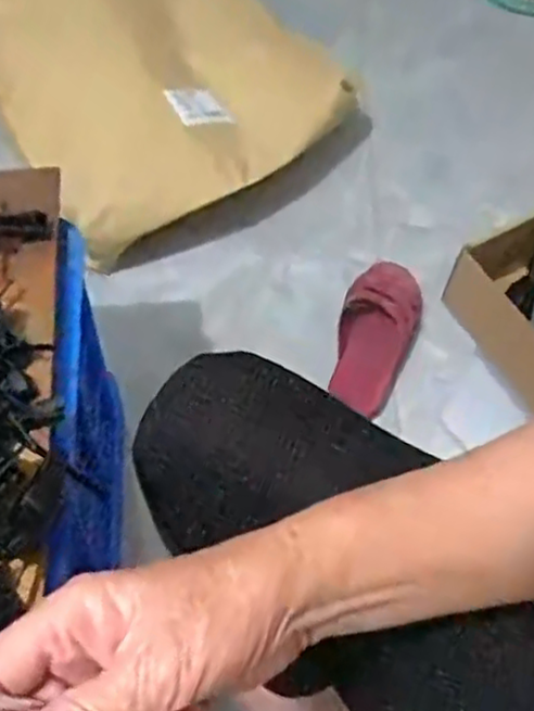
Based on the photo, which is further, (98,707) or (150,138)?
(150,138)

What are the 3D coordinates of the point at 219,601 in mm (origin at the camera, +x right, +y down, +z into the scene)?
(-17, 86, 266)

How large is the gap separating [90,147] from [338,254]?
35.8 centimetres

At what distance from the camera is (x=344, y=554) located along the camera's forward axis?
29.4cm

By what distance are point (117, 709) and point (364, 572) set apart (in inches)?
4.17

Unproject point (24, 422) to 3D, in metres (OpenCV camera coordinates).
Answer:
(-0.160, 0.044, 0.493)

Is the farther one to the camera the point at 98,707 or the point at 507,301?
the point at 507,301

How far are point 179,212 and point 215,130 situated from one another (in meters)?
0.122

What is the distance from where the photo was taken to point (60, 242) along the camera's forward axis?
1.969 ft

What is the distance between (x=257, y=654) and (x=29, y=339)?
33.2 centimetres

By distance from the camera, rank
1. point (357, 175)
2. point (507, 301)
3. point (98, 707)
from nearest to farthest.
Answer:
point (98, 707)
point (507, 301)
point (357, 175)

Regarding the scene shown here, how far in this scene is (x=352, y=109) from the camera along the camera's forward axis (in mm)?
1037

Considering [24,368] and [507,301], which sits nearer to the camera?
[24,368]

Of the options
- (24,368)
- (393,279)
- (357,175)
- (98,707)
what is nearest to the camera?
(98,707)

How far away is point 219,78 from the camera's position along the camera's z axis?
1.155 meters

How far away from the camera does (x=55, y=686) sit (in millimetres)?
268

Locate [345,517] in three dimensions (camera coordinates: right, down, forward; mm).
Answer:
(30, 63, 298)

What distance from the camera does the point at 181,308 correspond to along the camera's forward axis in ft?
3.143

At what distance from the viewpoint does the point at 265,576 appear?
10.90 inches

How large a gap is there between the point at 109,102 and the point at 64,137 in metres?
0.076

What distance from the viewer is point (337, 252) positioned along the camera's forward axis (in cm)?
102.4

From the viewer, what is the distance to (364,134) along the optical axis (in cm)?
110.2

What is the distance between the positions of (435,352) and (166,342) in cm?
32.2
